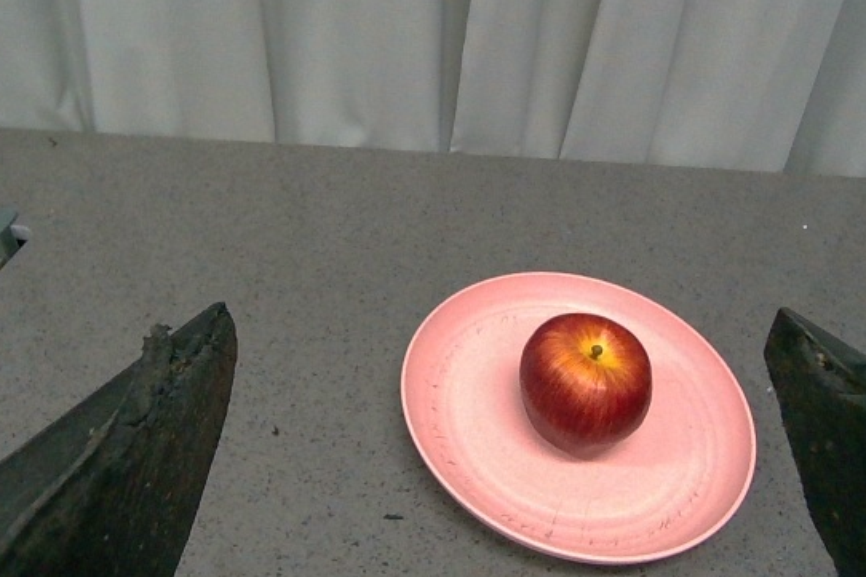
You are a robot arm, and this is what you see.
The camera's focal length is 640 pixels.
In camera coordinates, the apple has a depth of 14.4 in.
